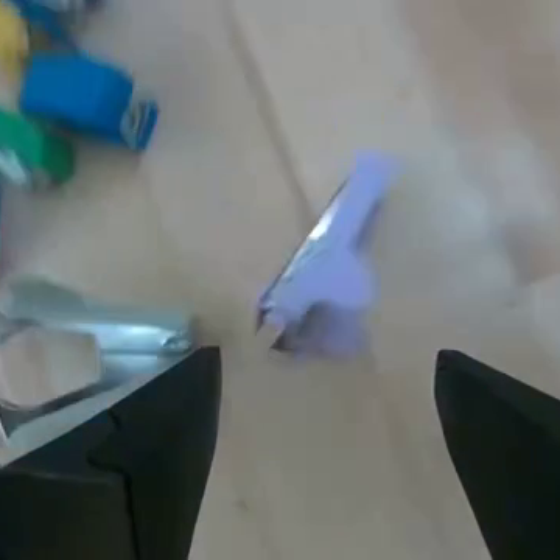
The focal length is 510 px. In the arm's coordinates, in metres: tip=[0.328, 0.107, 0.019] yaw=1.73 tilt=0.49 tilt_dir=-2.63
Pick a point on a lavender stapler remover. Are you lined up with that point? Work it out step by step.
Lavender stapler remover: at (325, 279)
Spot straight below the gripper: (342, 360)
Error right in the picture ≈ -0.001 m
Error up in the picture ≈ 0.018 m
Picture right, in the arm's axes = (cos(yaw), sin(yaw)) = (cos(1.73), sin(1.73)) = (-0.159, 0.987)
Picture up, in the arm's axes = (-sin(yaw), cos(yaw)) = (-0.987, -0.159)
Move = error right × picture right + error up × picture up = -0.001 × (-0.159, 0.987) + 0.018 × (-0.987, -0.159) = (-0.018, -0.004) m
Target = tip + move = (0.328, 0.107) + (-0.018, -0.004) = (0.310, 0.103) m
Length of the move = √((-0.018)² + (-0.004)²) = 0.018 m
Lined up (within 0.02 m)? 0.018 < 0.02, so yes
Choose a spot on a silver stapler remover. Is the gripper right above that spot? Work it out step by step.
Silver stapler remover: at (134, 333)
Spot straight below the gripper: (342, 360)
Error right in the picture ≈ -0.055 m
Error up in the picture ≈ 0.007 m
Picture right, in the arm's axes = (cos(yaw), sin(yaw)) = (cos(1.73), sin(1.73)) = (-0.159, 0.987)
Picture up, in the arm's axes = (-sin(yaw), cos(yaw)) = (-0.987, -0.159)
Move = error right × picture right + error up × picture up = -0.055 × (-0.159, 0.987) + 0.007 × (-0.987, -0.159) = (0.002, -0.055) m
Target = tip + move = (0.328, 0.107) + (0.002, -0.055) = (0.330, 0.052) m
Length of the move = √(0.002² + (-0.055)²) = 0.055 m
Lined up (within 0.02 m)? 0.055 ≥ 0.02, so no
